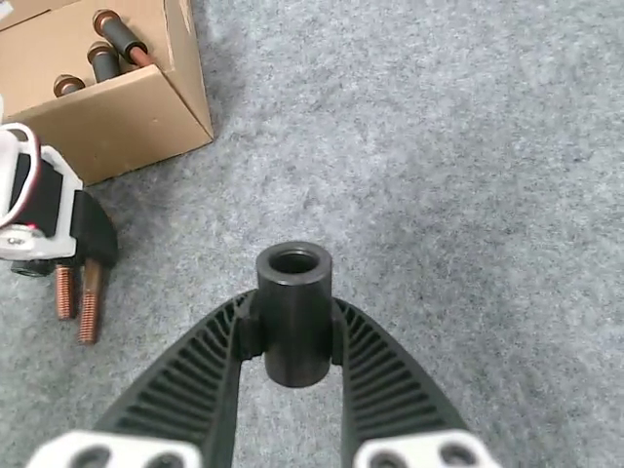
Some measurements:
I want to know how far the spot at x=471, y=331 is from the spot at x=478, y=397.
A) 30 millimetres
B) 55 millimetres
A
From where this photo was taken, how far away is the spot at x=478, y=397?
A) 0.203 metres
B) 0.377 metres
A
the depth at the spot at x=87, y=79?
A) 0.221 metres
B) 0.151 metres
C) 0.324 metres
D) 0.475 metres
C
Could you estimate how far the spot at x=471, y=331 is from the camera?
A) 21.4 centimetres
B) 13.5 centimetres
A
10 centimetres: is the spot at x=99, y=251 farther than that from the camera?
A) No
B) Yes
B
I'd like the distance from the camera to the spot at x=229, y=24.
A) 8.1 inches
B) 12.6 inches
B
